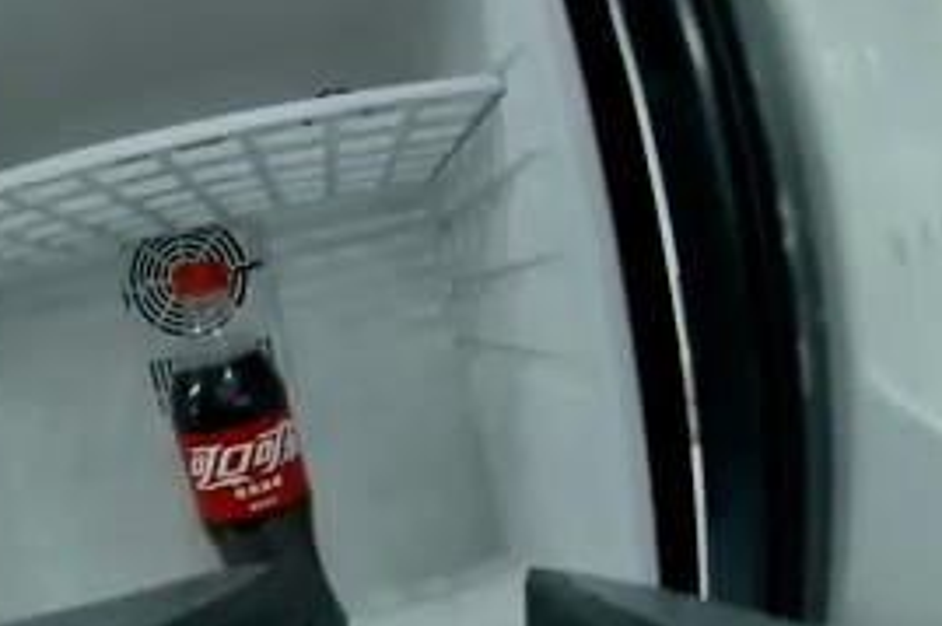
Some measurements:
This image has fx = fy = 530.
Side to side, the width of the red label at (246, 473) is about 5.4 centimeters.
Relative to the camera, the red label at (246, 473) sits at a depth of 24.6 centimeters.
